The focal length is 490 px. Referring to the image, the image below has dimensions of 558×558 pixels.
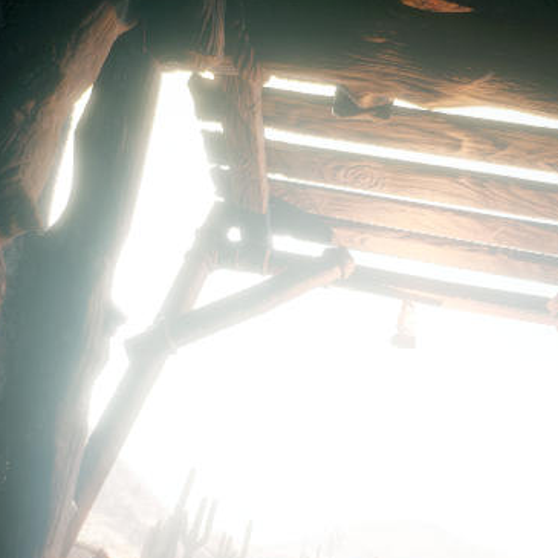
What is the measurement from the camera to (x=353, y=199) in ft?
14.0

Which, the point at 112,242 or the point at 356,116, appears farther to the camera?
the point at 356,116

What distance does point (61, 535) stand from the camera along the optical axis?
8.73ft

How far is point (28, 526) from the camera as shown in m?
2.47

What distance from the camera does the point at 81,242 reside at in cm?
265

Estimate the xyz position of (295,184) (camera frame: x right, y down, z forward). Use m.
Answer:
(0.15, -0.78, 4.33)

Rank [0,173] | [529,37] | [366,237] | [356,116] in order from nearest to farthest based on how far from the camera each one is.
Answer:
[0,173], [529,37], [356,116], [366,237]

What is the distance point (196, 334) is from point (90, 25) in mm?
2486

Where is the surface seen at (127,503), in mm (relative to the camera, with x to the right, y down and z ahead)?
(-15875, 23721, 49105)

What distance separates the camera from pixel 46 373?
255 cm

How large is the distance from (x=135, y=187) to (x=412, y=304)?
277cm

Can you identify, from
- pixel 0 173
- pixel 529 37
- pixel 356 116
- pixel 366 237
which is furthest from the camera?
pixel 366 237

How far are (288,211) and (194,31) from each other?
2.34 m

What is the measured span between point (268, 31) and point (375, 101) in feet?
2.28

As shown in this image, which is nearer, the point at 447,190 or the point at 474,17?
the point at 474,17

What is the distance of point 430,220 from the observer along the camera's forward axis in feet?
14.0

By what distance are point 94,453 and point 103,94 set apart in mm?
2640

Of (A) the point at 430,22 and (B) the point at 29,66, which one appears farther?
(A) the point at 430,22

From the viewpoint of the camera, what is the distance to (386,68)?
2656mm

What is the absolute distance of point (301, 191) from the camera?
4364 millimetres

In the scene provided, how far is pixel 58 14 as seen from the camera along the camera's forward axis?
7.37 ft

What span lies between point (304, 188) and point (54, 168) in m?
2.08

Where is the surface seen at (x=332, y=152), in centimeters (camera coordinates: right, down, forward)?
(42, -96, 395)
